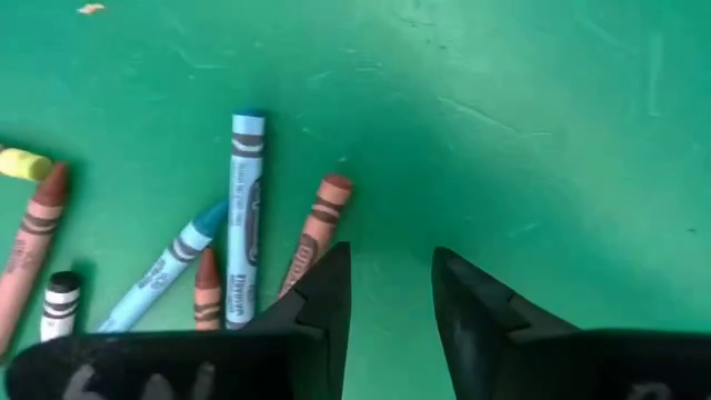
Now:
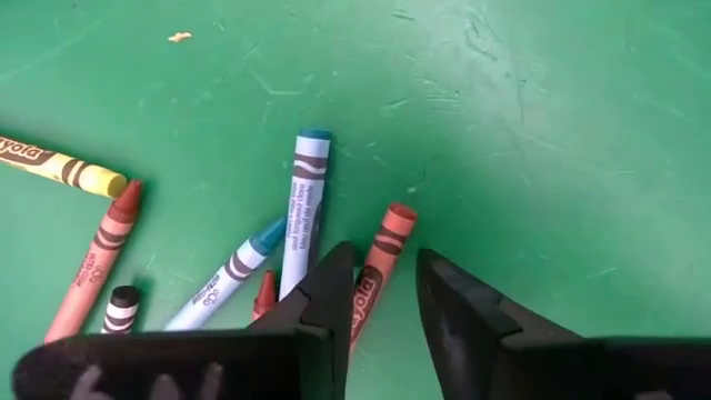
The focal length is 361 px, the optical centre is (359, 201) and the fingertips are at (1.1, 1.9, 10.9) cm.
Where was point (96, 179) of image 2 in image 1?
[15, 162]
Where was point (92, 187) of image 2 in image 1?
[11, 170]
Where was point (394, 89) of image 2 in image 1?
[319, 59]
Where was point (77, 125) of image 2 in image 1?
out of view
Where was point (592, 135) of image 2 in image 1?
[508, 98]
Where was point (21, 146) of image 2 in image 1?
out of view
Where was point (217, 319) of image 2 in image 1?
[163, 300]
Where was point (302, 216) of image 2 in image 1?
[235, 193]
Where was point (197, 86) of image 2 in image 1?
[116, 61]
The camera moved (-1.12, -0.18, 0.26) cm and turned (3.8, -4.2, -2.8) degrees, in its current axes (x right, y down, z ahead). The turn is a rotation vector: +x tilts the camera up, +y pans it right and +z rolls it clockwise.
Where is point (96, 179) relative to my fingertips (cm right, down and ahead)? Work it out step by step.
In image 1: (15, 162)
Lens distortion: small
With the camera's turn undone = (15, 162) rotated by (-3.8, 4.2, 2.8) degrees = (66, 173)
Shift in x = 66 - 96 = -30 px
Pixels from centre = 66 - 359 = -293 px
Depth = (focal length · move right - pixels from centre · move ahead) / shift = (361 · (-1.12) - (-293) · 0.26) / (-30) = (-404.32 - (-76.18)) / (-30) = -328.14 / (-30) = 10.9 cm
Right of the camera ≈ -8.1 cm
Down from the camera ≈ -0.7 cm
From the fingertips = (right, down, depth) - fingertips = (-8.1, -0.7, 10.9) - (1.1, 1.9, 10.9) = (-9.2, -2.6, 0.0) cm
Is that point where the fingertips would close? no
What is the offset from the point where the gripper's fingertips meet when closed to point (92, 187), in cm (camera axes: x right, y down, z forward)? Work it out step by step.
In image 1: (11, 170)
Lens distortion: small
With the camera's turn undone = (11, 170) rotated by (-3.8, 4.2, 2.8) degrees = (61, 180)
Shift in x = 61 - 92 = -31 px
Pixels from centre = 61 - 359 = -298 px
Depth = (focal length · move right - pixels from centre · move ahead) / shift = (361 · (-1.12) - (-298) · 0.26) / (-31) = (-404.32 - (-77.48)) / (-31) = -326.84 / (-31) = 10.5 cm
Right of the camera = (x - centre x) · depth / focal length = (92 - 359) · 10.5 / 361 = -7.8 cm
Down from the camera = (y - centre y) · depth / focal length = (187 - 201) · 10.5 / 361 = -0.4 cm
From the fingertips = (right, down, depth) - fingertips = (-7.8, -0.4, 10.5) - (1.1, 1.9, 10.9) = (-8.9, -2.3, -0.4) cm
Is that point where the fingertips would close? no
